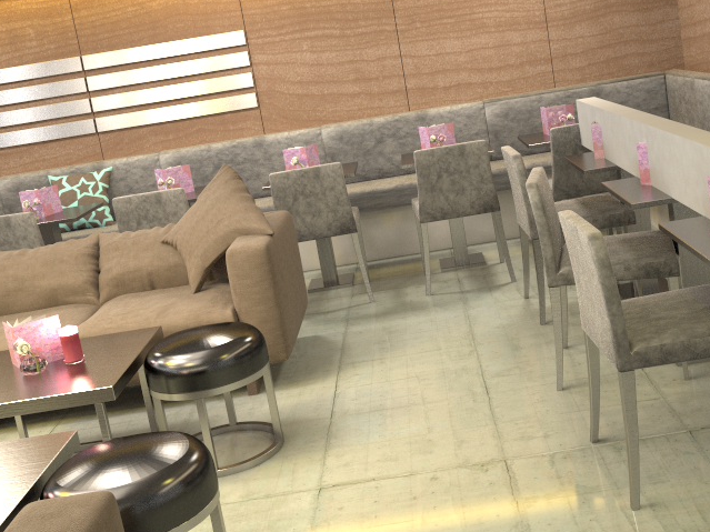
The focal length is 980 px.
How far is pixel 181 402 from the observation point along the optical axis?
13.7 ft

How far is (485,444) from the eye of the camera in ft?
10.6

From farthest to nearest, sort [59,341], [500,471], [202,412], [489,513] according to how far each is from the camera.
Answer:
[59,341]
[202,412]
[500,471]
[489,513]

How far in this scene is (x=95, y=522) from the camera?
5.67 feet

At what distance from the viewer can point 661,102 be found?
613 cm

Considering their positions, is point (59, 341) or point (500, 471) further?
point (59, 341)

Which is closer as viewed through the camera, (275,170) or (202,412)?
(202,412)

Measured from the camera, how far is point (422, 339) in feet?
14.5

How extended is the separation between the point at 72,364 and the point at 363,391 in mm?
1106

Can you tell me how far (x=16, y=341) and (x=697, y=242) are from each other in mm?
2254

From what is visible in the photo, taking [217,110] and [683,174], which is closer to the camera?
[683,174]

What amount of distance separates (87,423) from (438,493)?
178cm

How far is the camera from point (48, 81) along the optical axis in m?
6.44

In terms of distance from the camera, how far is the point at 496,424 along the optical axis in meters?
3.35

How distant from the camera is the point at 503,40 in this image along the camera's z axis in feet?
20.5

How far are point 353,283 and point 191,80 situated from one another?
1843 millimetres

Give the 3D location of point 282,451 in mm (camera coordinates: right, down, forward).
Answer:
(-248, 641, 3467)

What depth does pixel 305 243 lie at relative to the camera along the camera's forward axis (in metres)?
6.15

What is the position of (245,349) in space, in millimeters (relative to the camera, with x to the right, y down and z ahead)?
(-367, 277, 3340)

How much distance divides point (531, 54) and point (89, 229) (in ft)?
9.96

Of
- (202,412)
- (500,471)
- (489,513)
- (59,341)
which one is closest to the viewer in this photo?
(489,513)

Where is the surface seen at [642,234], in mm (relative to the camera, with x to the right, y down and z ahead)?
(1089, -117, 3664)

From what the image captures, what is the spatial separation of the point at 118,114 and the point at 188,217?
7.90 feet
